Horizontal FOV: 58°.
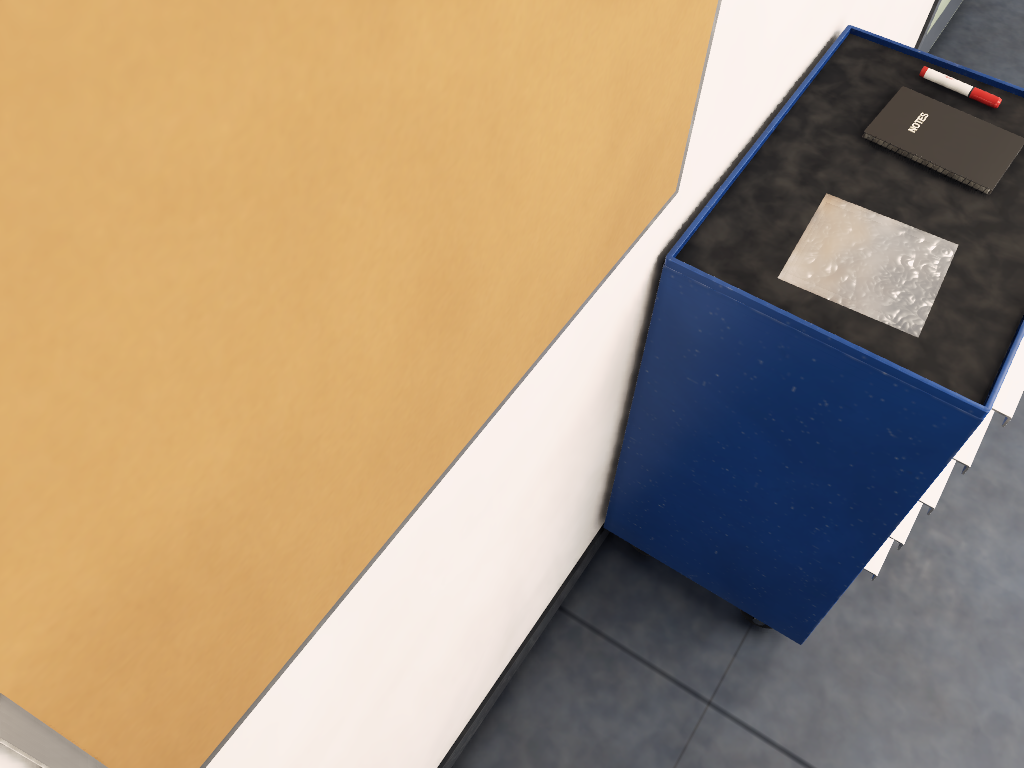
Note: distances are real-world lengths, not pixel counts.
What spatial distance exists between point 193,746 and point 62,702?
20.8 centimetres

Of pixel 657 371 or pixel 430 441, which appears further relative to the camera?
pixel 657 371

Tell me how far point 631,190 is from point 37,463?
0.71 meters

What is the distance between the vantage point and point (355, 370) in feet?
2.13

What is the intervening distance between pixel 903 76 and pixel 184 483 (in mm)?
1447

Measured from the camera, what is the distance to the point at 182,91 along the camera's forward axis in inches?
15.45

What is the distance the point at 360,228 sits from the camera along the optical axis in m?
0.56

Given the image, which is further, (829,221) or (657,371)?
(657,371)

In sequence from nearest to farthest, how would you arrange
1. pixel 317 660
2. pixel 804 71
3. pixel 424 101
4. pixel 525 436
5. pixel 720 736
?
1. pixel 424 101
2. pixel 317 660
3. pixel 525 436
4. pixel 804 71
5. pixel 720 736

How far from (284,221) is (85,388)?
0.446ft

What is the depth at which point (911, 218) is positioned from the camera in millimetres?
1358

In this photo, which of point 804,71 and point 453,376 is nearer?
point 453,376

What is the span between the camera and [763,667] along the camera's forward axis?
1.94 meters

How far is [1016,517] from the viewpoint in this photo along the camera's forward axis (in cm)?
215.6

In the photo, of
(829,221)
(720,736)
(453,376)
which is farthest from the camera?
(720,736)

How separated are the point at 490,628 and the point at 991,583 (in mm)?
1223

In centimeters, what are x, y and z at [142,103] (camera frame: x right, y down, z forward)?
(-15.1, -11.5, 37.7)

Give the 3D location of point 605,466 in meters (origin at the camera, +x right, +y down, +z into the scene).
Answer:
(0.176, 0.155, 1.731)

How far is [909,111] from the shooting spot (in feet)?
4.86

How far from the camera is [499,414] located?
3.387 ft

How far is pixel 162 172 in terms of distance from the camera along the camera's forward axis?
0.41m

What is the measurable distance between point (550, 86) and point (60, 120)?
16.64 inches

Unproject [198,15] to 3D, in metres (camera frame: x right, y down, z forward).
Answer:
(-0.129, -0.152, 0.380)
